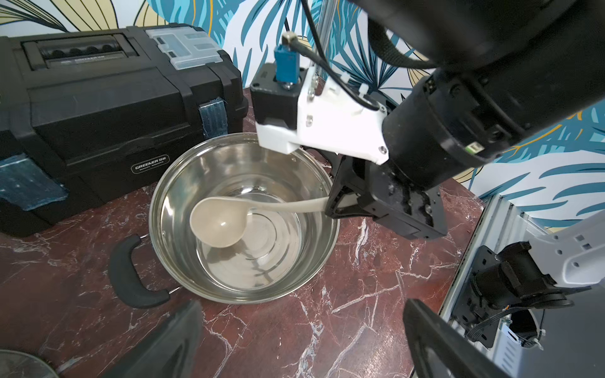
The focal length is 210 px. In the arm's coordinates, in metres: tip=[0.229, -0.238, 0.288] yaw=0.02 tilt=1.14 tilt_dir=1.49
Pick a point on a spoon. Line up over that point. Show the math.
Spoon: pixel (219, 214)
Going straight down, the gripper lands at: (260, 347)
Gap right in the image ≈ -0.088 m
Gap up in the image ≈ 0.158 m
Image right, in the arm's axes = (cos(yaw), sin(yaw)) = (cos(0.02), sin(0.02)) = (1.000, 0.020)
Image up, in the arm's axes = (-sin(yaw), cos(yaw)) = (-0.020, 1.000)
Move = gap right · image right + gap up · image up = -0.088 · (1.000, 0.020) + 0.158 · (-0.020, 1.000) = (-0.091, 0.156) m
Target = tip + move = (0.229, -0.238) + (-0.091, 0.156) = (0.138, -0.082) m
Distance to move = √((-0.091)² + 0.156²) = 0.181 m
Already lined up (within 0.02 m)? 0.181 ≥ 0.02, so no
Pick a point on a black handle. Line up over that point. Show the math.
Black handle: pixel (133, 293)
Going straight down, the gripper lands at: (260, 347)
Gap right in the image ≈ -0.138 m
Gap up in the image ≈ 0.034 m
Image right, in the arm's axes = (cos(yaw), sin(yaw)) = (cos(0.02), sin(0.02)) = (1.000, 0.020)
Image up, in the arm's axes = (-sin(yaw), cos(yaw)) = (-0.020, 1.000)
Move = gap right · image right + gap up · image up = -0.138 · (1.000, 0.020) + 0.034 · (-0.020, 1.000) = (-0.139, 0.031) m
Target = tip + move = (0.229, -0.238) + (-0.139, 0.031) = (0.090, -0.207) m
Distance to move = √((-0.139)² + 0.031²) = 0.142 m
Already lined up (within 0.02 m)? 0.142 ≥ 0.02, so no
